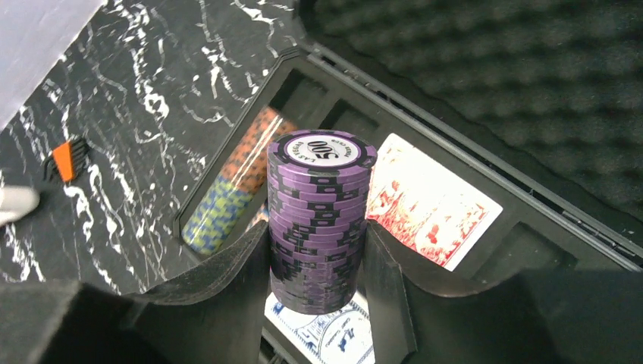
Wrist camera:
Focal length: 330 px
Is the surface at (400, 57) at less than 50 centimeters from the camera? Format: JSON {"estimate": true}
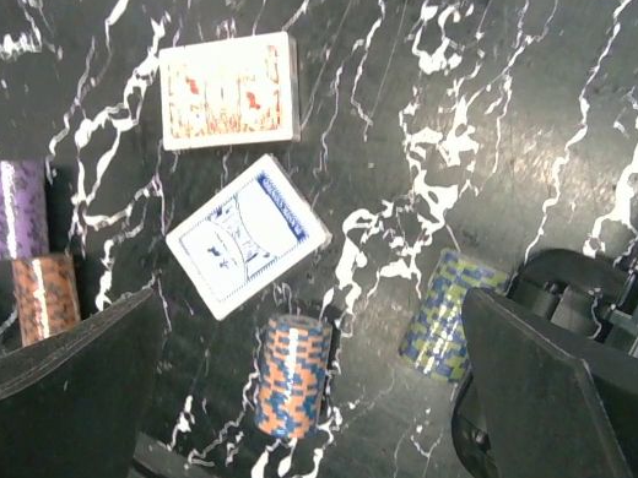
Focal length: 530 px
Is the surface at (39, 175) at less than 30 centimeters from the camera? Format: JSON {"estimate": false}
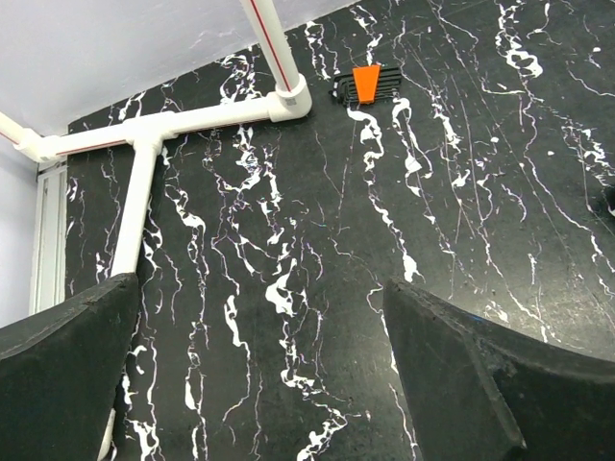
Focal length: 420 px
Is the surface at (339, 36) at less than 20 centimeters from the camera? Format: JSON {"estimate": false}
